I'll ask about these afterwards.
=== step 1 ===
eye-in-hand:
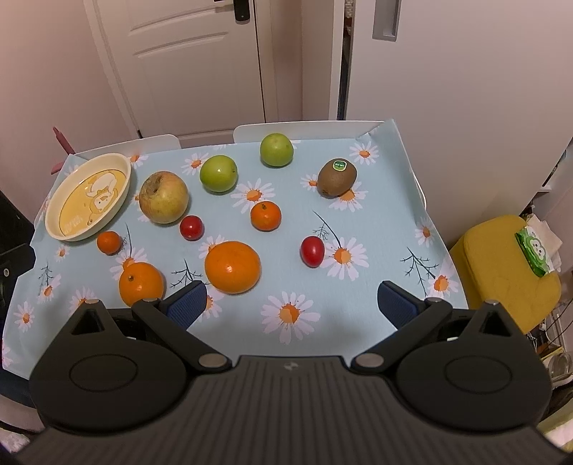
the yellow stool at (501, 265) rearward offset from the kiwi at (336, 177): 10.4 inches.
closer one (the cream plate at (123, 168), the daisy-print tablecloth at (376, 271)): The daisy-print tablecloth.
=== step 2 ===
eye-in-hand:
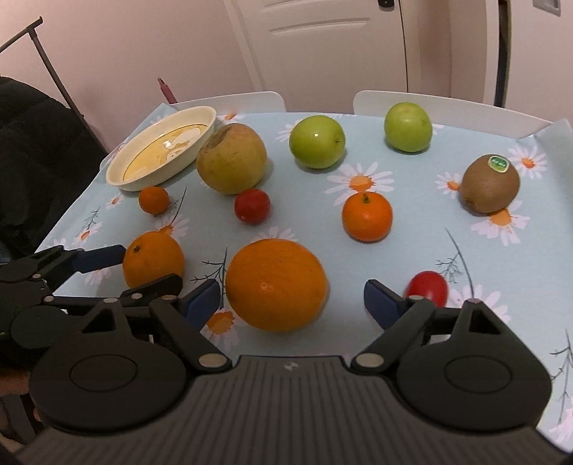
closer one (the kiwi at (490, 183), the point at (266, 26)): The kiwi at (490, 183).
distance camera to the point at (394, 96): 11.0 inches.
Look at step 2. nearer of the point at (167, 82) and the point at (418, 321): The point at (418, 321).
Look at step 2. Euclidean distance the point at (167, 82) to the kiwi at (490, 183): 44.2 inches.
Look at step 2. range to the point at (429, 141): 9.5 inches.
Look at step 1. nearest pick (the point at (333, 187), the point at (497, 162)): The point at (333, 187).
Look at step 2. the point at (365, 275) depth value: 7.1 inches.
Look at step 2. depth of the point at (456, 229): 7.2 inches.
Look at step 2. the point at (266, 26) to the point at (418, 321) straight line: 54.7 inches.
